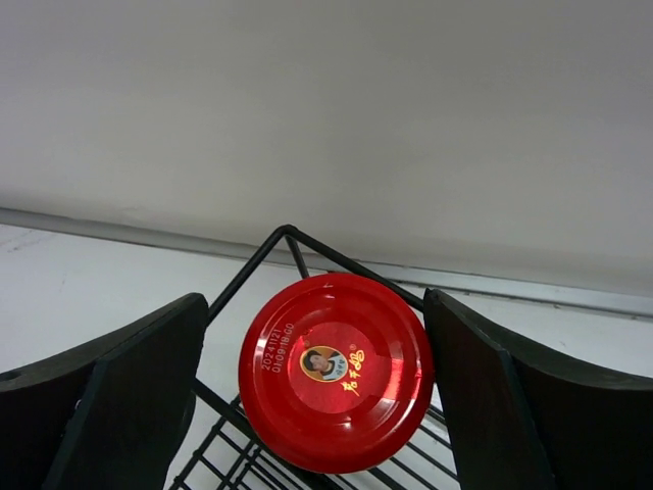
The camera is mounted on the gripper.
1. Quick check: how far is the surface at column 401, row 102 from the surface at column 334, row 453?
distance from the surface at column 401, row 102 to the surface at column 334, row 453 is roughly 216 mm
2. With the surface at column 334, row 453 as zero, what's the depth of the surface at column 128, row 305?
Depth-wise, the surface at column 128, row 305 exceeds the surface at column 334, row 453 by 341 mm.
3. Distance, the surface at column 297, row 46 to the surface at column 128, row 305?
The distance separating the surface at column 297, row 46 and the surface at column 128, row 305 is roughly 359 mm.
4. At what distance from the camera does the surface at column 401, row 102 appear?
From the look of it, the surface at column 401, row 102 is 262 mm from the camera.
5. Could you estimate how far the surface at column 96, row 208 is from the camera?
The distance from the camera to the surface at column 96, row 208 is 492 mm.
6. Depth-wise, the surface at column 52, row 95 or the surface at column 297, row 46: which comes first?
Looking at the surface at column 52, row 95 and the surface at column 297, row 46, the camera sits closer to the surface at column 297, row 46.
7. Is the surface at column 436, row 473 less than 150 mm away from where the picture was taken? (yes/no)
no
